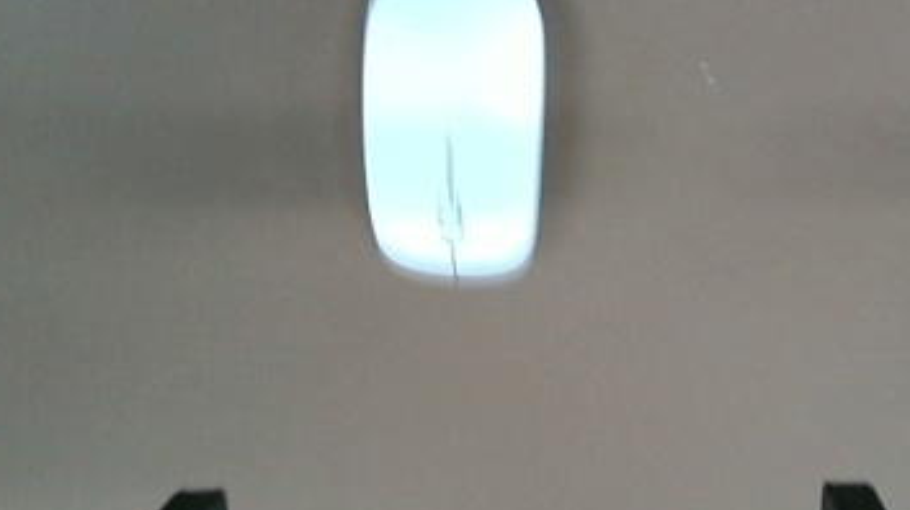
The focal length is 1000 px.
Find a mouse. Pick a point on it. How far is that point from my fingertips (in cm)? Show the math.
Where the fingertips would meet: at (530, 504), depth ≈ 16.4 cm
Mouse: at (455, 117), depth ≈ 32.8 cm
Ahead = object depth - fingertip depth = 32.8 - 16.4 = 16.4 cm
Right of the fingertips ≈ -3.5 cm
Down from the fingertips ≈ -6.6 cm
Total distance = √(ahead² + right² + down²) = √(16.4² + (-3.5)² + (-6.6)²) = 18.0 cm
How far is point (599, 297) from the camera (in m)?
0.372
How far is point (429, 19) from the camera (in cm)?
31.8
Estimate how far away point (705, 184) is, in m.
0.355
